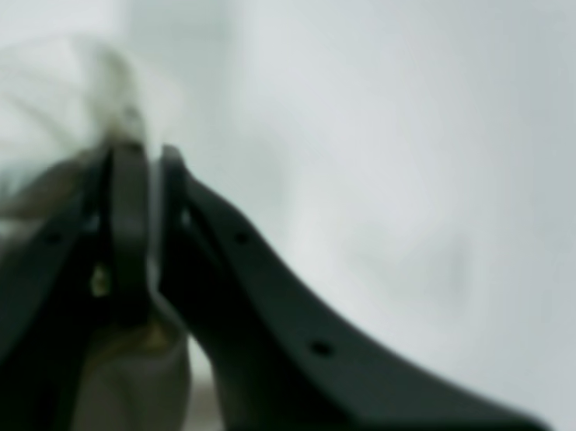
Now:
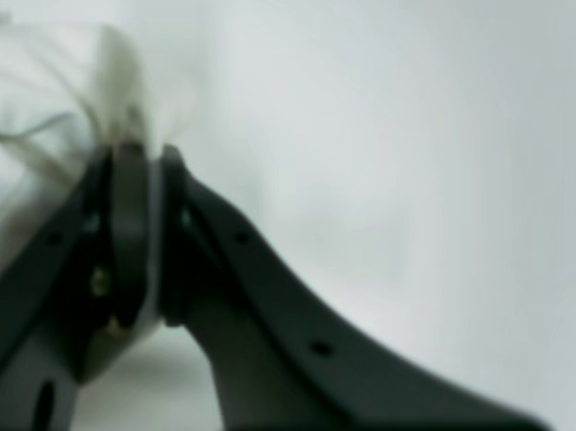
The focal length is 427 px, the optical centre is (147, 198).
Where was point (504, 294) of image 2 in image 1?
[528, 169]
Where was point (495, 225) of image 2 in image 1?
[515, 88]
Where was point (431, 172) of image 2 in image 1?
[434, 28]
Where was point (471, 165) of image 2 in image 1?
[483, 16]
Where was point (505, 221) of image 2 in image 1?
[527, 82]
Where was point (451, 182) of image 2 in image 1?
[459, 39]
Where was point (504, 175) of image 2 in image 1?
[525, 26]
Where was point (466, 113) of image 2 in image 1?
out of view
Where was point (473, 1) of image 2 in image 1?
out of view
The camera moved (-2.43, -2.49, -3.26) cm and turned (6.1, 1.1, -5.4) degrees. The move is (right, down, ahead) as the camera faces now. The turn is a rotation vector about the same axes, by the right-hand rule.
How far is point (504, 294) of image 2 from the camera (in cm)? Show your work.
Same point in image 1: (528, 169)
Lens distortion: small
With the camera's turn undone = (528, 169) rotated by (-6.1, -1.1, 5.4) degrees = (513, 250)
Parallax in y = 250 − 294 = -44 px
Pixels from centre = 250 − 198 = 52 px
Depth = (focal length × move down − pixels from centre × move ahead) / parallax = (427 × (-2.49) − 52 × (-3.26)) / (-44) = (-1063.23 − (-169.52)) / (-44) = -893.71 / (-44) = 20.3 cm
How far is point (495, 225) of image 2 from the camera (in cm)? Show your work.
Same point in image 1: (515, 88)
Lens distortion: small
With the camera's turn undone = (515, 88) rotated by (-6.1, -1.1, 5.4) degrees = (501, 170)
Parallax in y = 170 − 225 = -55 px
Pixels from centre = 170 − 198 = -28 px
Depth = (focal length × move down − pixels from centre × move ahead) / parallax = (427 × (-2.49) − (-28) × (-3.26)) / (-55) = (-1063.23 − 91.28) / (-55) = -1154.51 / (-55) = 21.0 cm
